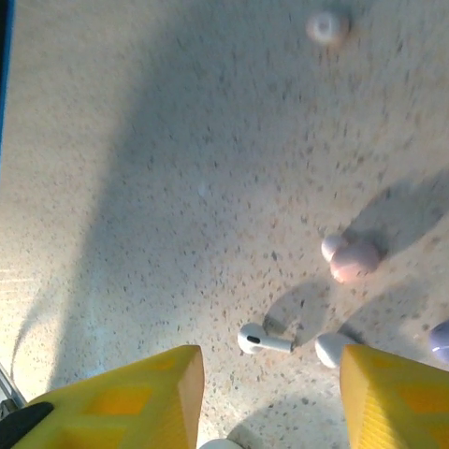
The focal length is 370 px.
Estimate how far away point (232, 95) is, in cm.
22.2
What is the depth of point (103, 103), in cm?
32.9
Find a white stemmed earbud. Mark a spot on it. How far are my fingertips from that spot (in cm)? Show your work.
Where the fingertips would meet: pixel (271, 364), depth ≈ 9.3 cm
White stemmed earbud: pixel (253, 339), depth ≈ 18.7 cm
Ahead = object depth - fingertip depth = 18.7 - 9.3 = 9.4 cm
Right of the fingertips ≈ -0.8 cm
Down from the fingertips ≈ 2.2 cm
Total distance = sqrt(ahead^2 + right^2 + down^2) = sqrt(9.4^2 + (-0.8)^2 + 2.2^2) = 9.7 cm
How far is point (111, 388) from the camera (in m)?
0.071
